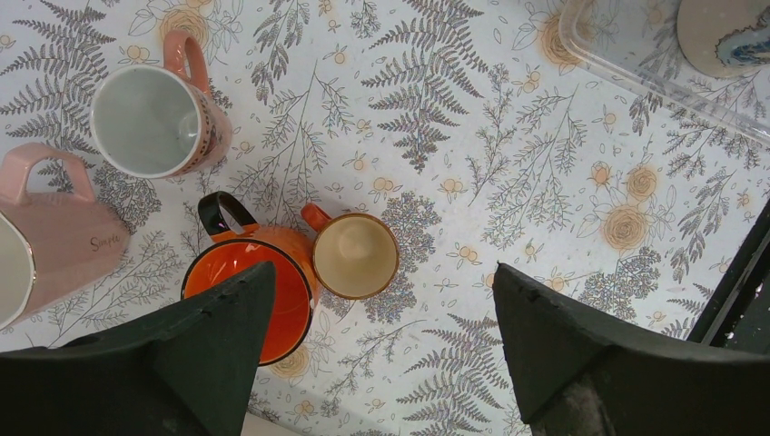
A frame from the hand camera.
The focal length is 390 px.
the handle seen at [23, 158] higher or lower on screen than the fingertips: Higher.
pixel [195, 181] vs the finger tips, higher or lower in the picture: Higher.
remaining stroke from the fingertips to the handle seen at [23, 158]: 9.3 cm.
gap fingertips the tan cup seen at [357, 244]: 14.1 cm.
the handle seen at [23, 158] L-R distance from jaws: 21.2 cm left.
